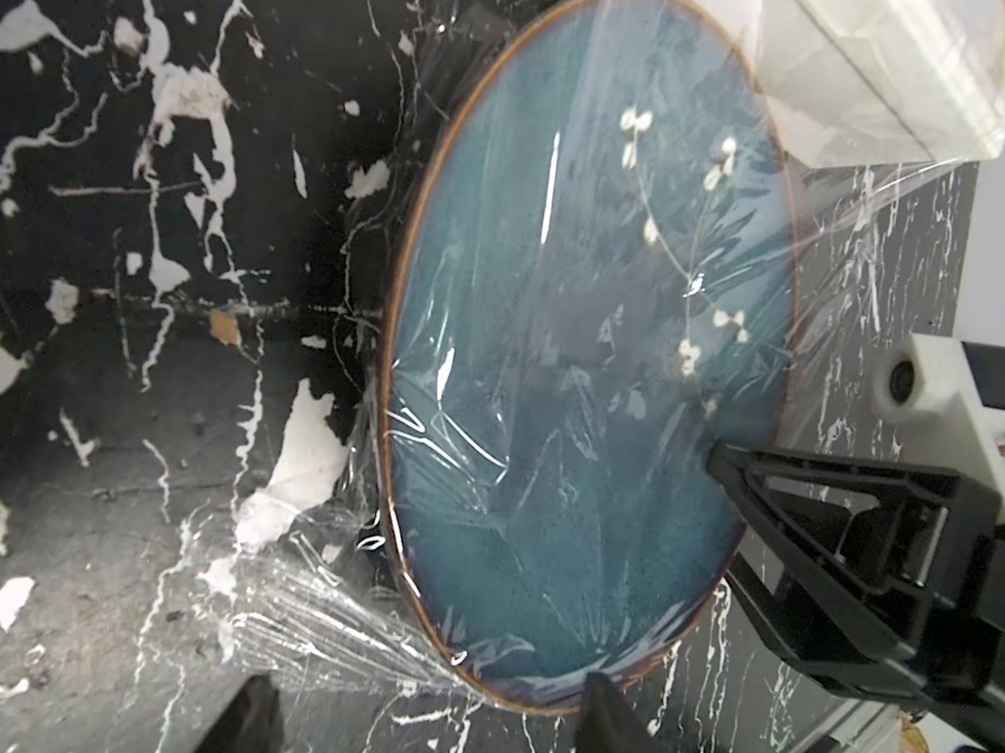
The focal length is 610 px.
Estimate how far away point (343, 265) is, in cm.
15.9
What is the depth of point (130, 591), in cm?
13.7
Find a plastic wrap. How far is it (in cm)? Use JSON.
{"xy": [615, 273], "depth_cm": 19.8}
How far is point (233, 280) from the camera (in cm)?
14.2
